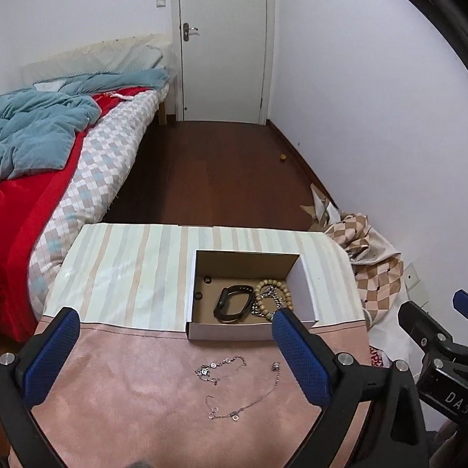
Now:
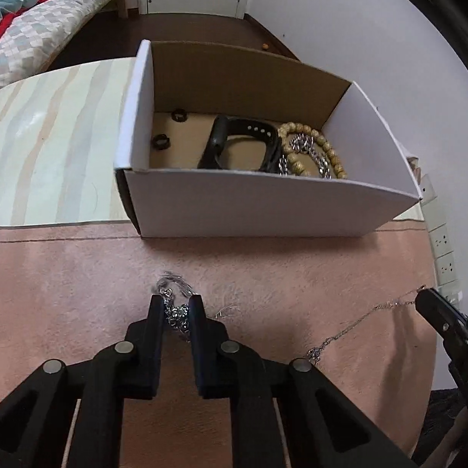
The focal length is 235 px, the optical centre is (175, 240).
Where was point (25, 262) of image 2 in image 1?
[133, 344]
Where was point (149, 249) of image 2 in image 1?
[191, 344]
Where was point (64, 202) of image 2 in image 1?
[152, 321]
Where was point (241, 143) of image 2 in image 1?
[236, 295]
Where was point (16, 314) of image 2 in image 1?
[127, 366]
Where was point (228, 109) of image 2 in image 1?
[232, 274]
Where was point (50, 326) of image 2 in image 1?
[145, 372]
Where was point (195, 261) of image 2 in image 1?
[209, 350]
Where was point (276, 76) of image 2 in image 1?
[255, 261]
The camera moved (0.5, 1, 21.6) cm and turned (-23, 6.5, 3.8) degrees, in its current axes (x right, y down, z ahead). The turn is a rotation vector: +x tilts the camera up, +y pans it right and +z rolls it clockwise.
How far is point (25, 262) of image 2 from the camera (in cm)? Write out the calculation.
Match in image 1: (133, 344)
Lens distortion: too large to triangulate
Depth ≈ 13.4 cm
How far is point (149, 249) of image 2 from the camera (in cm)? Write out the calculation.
Match in image 1: (191, 344)
Lens distortion: too large to triangulate
Depth ≈ 14.1 cm
